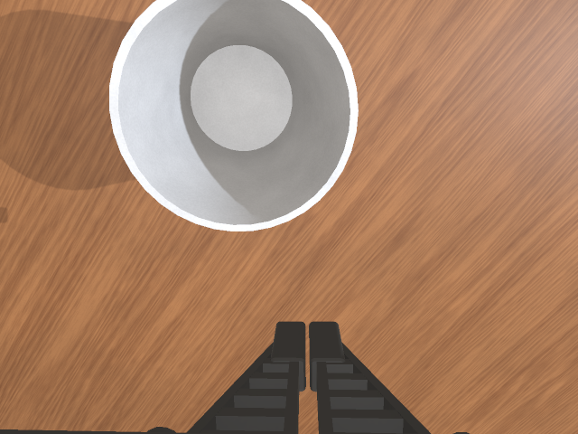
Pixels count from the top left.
Query: State the distance between the gripper fingertips and the cup.
Result: About 13.9 centimeters
Query: Would lining up on point (568, 168) mean heading right?
Result: Yes
Query: Gripper tips nearest to point (482, 247) or point (10, 344)?
Result: Point (482, 247)
Query: In this picture, how far from the camera is point (568, 168)?
Result: About 24.0 centimeters
Query: wrist cam says up or down from the gripper axis for point (568, 168)?
Result: Up
